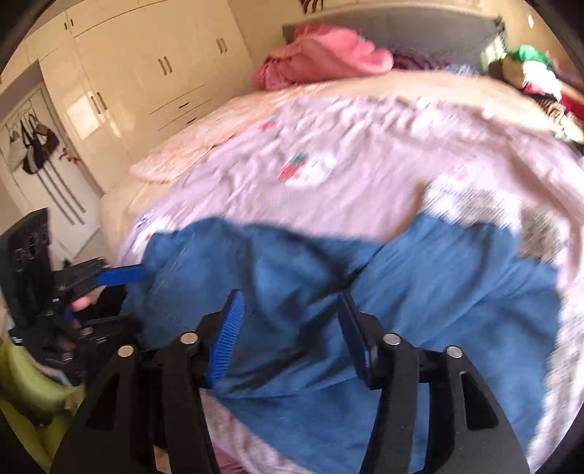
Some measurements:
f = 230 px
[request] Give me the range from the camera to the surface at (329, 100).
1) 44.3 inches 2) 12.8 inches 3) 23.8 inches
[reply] 3
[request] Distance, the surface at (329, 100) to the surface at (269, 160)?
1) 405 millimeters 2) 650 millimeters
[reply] 1
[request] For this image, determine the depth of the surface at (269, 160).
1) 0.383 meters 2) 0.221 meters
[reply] 1
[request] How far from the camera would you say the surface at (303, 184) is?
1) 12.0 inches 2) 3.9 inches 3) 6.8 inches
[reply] 1
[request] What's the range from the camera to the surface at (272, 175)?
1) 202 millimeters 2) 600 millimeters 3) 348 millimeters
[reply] 3
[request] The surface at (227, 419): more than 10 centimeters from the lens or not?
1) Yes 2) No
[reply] 1
